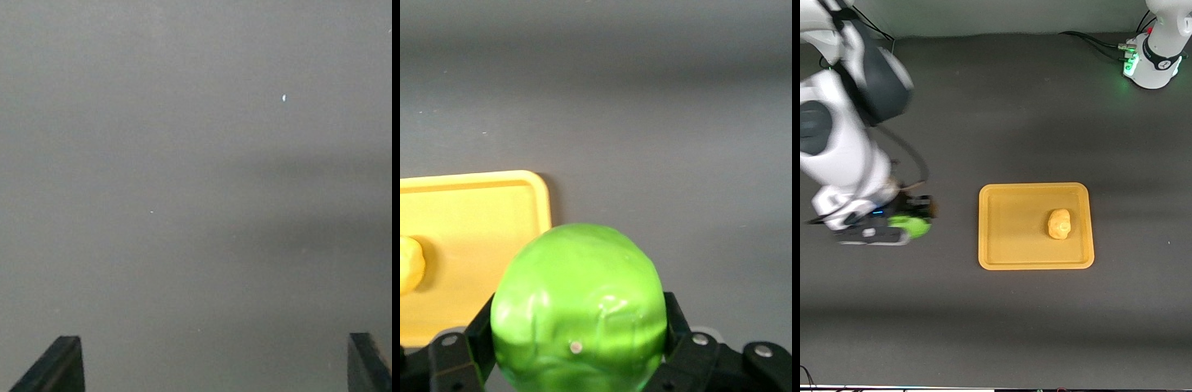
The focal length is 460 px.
Prompt: Need to know how much deeper the spot at pixel (348, 290) is than the spot at pixel (204, 24).
Response: approx. 8.3 centimetres

Prompt: Give the depth of the spot at pixel (133, 206) relative to the camera.
Response: approx. 59.9 centimetres

Prompt: What is the distance between the camera and the spot at pixel (33, 156)?
Response: approx. 59.1 centimetres

